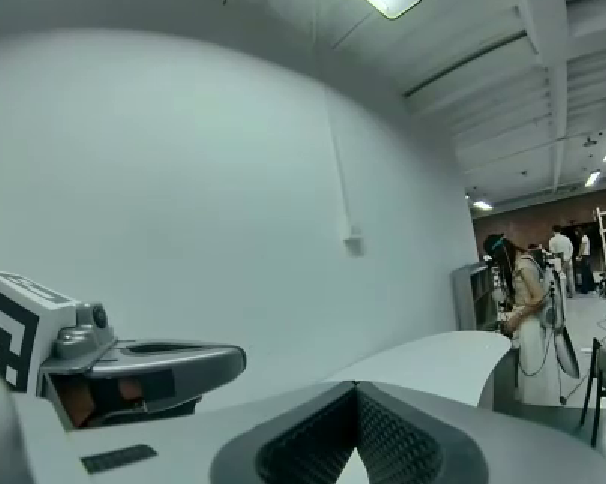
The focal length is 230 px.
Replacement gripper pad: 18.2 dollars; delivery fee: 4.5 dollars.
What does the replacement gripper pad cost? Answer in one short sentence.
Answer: The replacement gripper pad costs 18.2 dollars.
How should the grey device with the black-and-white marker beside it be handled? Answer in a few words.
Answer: Gently, without covering the marker.
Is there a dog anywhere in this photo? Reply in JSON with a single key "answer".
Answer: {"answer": "no"}
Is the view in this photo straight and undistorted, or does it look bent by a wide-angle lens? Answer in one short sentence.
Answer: It looks bent by a wide-angle lens, with curved edges.
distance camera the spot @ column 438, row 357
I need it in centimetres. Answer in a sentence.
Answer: The camera is 71.4 centimeters from the spot @ column 438, row 357.
